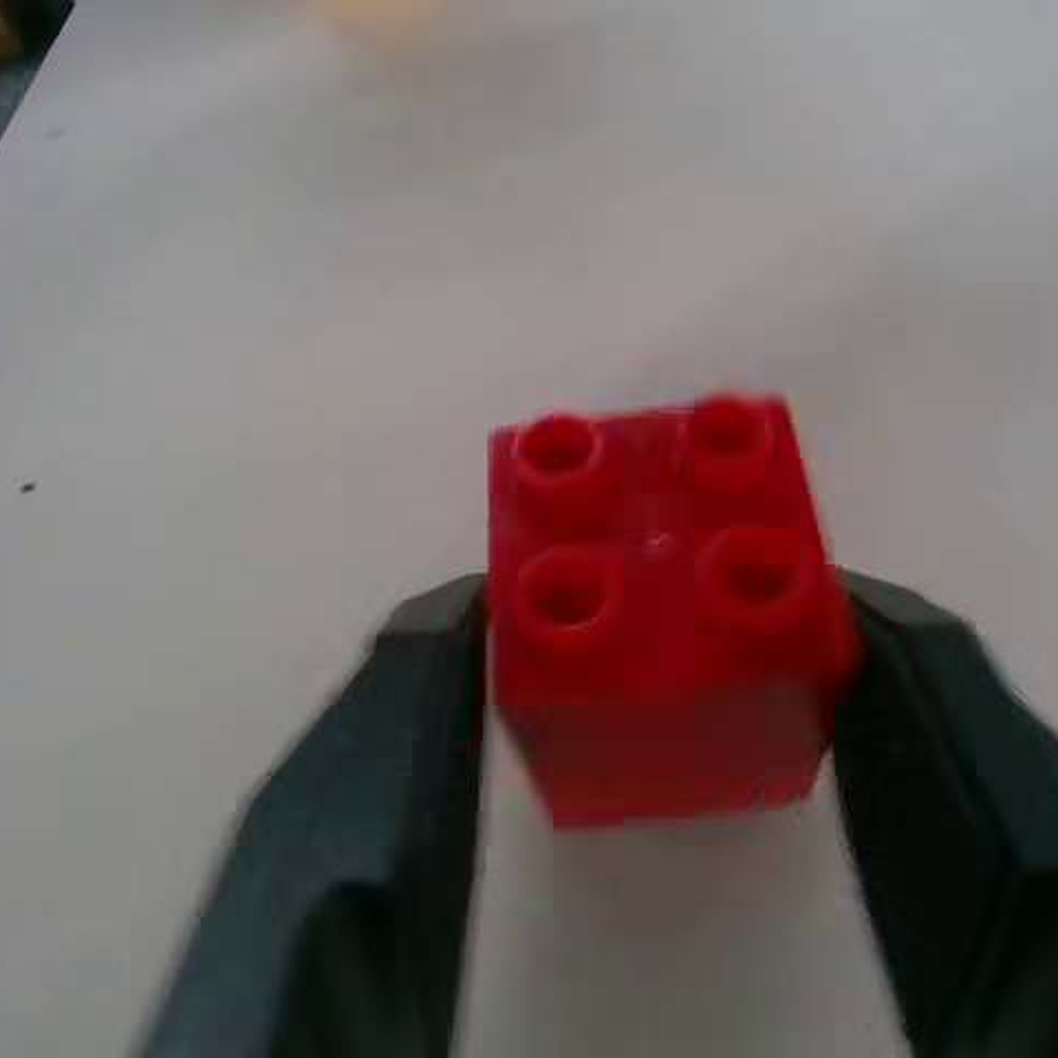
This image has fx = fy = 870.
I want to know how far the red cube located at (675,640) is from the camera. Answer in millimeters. Looks like 78 mm.
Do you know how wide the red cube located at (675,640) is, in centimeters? 3.2 cm, roughly.
